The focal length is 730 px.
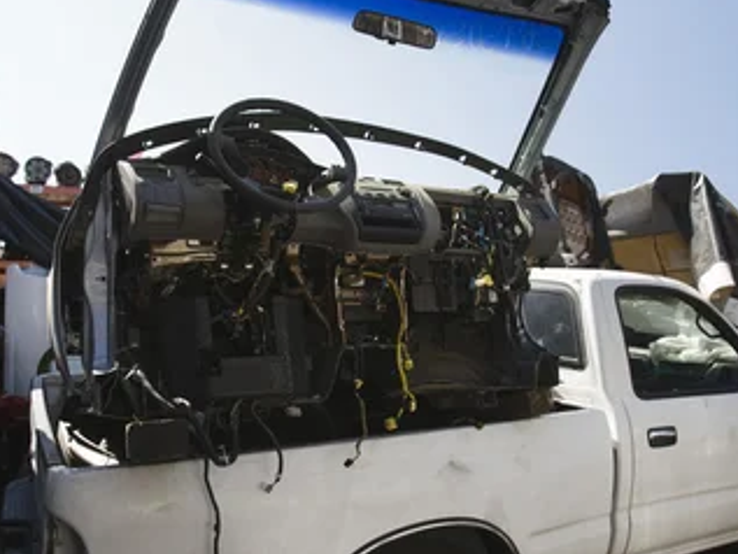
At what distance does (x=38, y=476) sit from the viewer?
257cm

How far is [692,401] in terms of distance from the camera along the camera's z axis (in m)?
3.68

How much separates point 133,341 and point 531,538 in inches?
69.3

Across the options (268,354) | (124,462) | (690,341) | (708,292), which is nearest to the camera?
(124,462)

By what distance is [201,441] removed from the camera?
87.4 inches

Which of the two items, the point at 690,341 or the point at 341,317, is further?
the point at 690,341

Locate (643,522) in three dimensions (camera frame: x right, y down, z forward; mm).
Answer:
(1237, 1120, 3416)

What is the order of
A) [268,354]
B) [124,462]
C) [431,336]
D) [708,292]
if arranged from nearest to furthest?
[124,462] → [268,354] → [431,336] → [708,292]

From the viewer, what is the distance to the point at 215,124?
2501mm

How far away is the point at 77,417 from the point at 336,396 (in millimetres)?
1051

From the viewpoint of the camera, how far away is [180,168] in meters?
2.59

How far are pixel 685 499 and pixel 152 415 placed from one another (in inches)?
103

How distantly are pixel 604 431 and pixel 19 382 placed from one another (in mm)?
6848

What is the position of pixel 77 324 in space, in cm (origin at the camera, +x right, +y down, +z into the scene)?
(-111, 18, 270)

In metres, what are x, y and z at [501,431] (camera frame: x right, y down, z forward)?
(0.52, 0.62, 2.96)

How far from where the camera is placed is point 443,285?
3.06 metres

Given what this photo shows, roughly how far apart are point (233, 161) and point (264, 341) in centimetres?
67

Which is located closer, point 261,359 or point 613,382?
point 261,359

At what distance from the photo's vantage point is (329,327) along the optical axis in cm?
286

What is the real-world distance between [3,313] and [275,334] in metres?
7.82

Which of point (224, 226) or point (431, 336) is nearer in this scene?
point (224, 226)

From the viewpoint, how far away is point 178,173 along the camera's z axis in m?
2.53

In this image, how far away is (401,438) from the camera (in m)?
2.70
